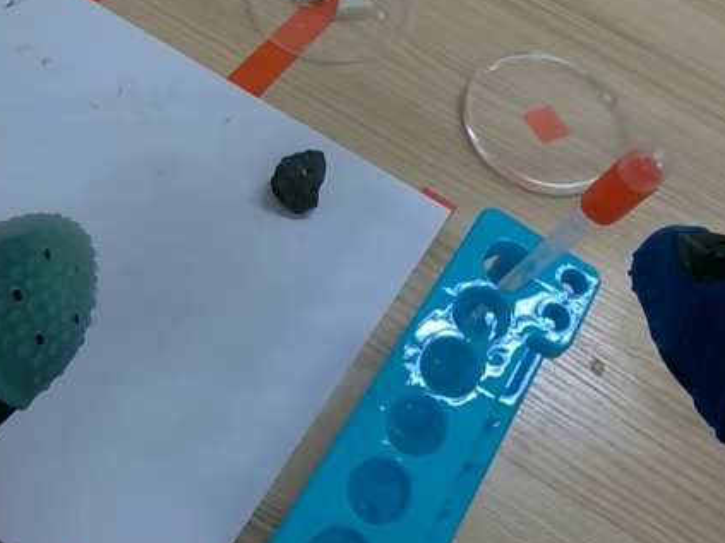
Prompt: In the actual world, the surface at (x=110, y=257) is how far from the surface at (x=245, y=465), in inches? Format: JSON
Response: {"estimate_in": 4.2}

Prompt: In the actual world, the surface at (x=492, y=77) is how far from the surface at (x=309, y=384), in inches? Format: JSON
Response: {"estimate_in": 7.9}

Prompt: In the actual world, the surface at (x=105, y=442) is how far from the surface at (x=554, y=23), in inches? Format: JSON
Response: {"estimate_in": 13.0}

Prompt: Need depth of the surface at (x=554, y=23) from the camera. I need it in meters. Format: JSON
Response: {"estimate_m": 0.393}

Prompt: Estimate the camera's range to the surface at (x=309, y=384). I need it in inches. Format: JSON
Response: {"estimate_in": 11.3}

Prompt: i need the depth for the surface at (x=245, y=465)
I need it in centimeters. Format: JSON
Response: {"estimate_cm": 27.3}

